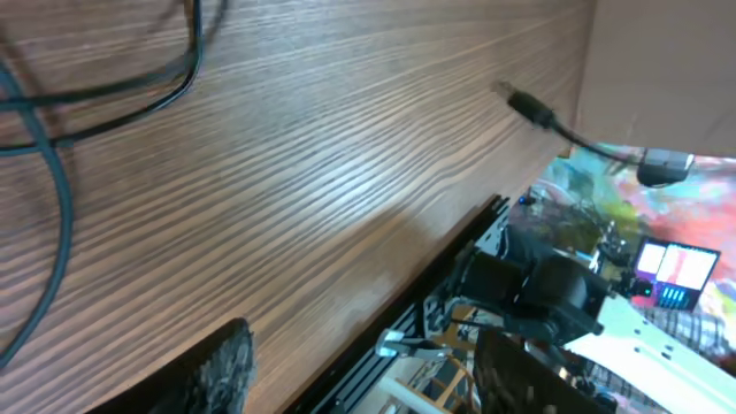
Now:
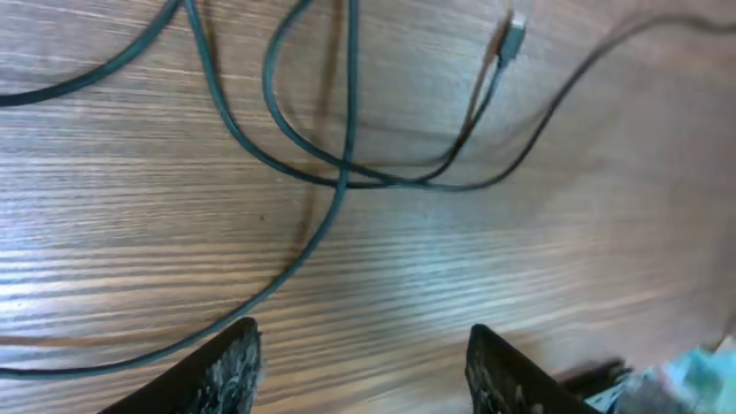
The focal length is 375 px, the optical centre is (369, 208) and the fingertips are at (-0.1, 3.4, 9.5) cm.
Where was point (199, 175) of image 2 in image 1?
out of view
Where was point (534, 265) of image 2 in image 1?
[369, 143]
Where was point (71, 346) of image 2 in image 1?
out of view
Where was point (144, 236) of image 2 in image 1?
out of view
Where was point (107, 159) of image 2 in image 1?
out of view
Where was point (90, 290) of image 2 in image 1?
out of view
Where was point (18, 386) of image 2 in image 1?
out of view
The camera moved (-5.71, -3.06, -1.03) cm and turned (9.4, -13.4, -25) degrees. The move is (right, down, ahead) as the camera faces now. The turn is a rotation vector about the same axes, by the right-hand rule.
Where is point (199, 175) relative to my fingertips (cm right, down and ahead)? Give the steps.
Match in image 1: out of view, so can't triangulate
Depth ~ 15.9 cm
Right of the camera = (x - centre x) * depth / focal length = (199 - 369) * 15.9 / 375 = -7.2 cm
Down from the camera = (y - centre y) * depth / focal length = (175 - 208) * 15.9 / 375 = -1.4 cm
From the fingertips = (right, down, depth) - fingertips = (-7.2, -1.4, 15.9) - (-0.1, 3.4, 9.5) = (-7.1, -4.8, 6.4) cm
Would closing now pinch that exact spot? no
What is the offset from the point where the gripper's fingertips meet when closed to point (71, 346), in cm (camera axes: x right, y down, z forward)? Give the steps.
Match in image 1: out of view, so can't triangulate
Depth ~ 16.5 cm
Right of the camera ~ -13.3 cm
Down from the camera ~ 6.2 cm
From the fingertips = (right, down, depth) - fingertips = (-13.3, 6.2, 16.5) - (-0.1, 3.4, 9.5) = (-13.2, 2.8, 7.0) cm
Would closing now pinch that exact spot? no
